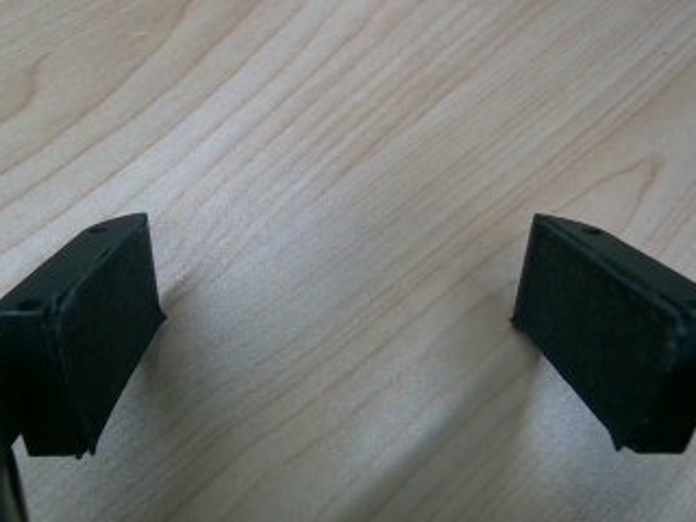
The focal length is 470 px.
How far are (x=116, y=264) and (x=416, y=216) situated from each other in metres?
0.07

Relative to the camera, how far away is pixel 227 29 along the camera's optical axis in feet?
0.45

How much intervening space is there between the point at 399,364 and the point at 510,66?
0.10m

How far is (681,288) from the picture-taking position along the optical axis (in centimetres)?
7.2

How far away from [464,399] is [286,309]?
43mm

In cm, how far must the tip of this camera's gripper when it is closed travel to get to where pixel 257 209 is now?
3.0

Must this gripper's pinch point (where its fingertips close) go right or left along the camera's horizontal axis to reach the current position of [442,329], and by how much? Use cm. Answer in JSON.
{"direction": "right", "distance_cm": 2.0}

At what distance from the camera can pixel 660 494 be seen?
9.8 centimetres

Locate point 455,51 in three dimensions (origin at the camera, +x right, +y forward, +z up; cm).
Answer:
(3.2, 14.3, 6.2)

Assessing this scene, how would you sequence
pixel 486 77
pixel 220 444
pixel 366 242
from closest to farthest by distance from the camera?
1. pixel 220 444
2. pixel 366 242
3. pixel 486 77

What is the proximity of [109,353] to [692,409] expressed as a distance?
3.44 inches

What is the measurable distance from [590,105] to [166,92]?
119 mm

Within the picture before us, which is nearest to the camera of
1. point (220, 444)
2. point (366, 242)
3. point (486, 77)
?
point (220, 444)

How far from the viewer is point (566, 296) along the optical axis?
0.09 metres

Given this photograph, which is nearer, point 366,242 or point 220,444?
point 220,444

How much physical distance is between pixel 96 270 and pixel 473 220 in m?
0.09

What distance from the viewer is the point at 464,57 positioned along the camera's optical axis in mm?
142

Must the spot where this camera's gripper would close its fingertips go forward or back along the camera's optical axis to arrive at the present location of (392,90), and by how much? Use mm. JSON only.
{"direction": "forward", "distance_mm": 21}

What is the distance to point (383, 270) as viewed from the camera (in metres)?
0.11

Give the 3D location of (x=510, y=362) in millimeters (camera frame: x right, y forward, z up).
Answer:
(35, 106, -22)

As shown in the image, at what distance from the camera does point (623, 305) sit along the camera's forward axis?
0.07 metres

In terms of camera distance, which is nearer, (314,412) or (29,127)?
(314,412)

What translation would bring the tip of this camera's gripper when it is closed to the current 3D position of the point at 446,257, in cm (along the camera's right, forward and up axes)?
(2.3, 0.2, 0.7)

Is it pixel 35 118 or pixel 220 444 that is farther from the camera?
pixel 35 118

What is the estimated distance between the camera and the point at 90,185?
0.368 feet

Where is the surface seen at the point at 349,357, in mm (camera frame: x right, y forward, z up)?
(0, 102, -21)

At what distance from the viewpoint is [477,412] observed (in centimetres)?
10.1
